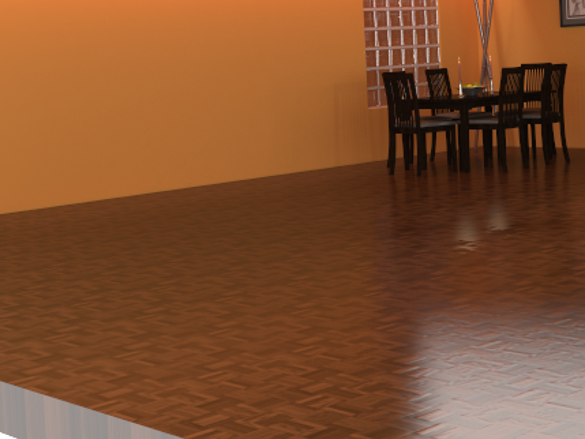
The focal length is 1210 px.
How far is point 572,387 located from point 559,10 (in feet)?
27.1

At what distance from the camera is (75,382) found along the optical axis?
12.4 feet

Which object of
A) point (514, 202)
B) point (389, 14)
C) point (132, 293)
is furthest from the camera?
point (389, 14)

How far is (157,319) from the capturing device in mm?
4640

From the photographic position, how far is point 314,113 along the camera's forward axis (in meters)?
10.4

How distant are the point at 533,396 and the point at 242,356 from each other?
0.98 metres

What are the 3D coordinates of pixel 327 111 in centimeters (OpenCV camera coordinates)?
(30, -94, 1050)

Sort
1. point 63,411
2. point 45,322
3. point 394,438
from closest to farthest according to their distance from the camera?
point 394,438 < point 63,411 < point 45,322

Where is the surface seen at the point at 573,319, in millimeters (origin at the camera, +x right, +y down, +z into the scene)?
(972, 342, 4441)

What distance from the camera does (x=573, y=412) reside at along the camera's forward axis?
3355 mm

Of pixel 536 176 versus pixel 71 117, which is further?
pixel 536 176

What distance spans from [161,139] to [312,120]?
1692 mm

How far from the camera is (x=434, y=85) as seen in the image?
37.9 ft

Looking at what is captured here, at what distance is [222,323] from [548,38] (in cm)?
769

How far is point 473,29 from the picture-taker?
11.9 metres

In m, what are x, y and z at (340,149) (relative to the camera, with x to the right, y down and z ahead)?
(0.41, -0.61, 10.65)

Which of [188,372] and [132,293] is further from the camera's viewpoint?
[132,293]

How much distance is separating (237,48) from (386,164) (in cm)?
179

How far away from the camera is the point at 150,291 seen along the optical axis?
5.22m

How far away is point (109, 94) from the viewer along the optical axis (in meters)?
8.79

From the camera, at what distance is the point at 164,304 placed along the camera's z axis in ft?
16.1

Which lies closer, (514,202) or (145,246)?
(145,246)

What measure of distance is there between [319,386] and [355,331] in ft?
2.32
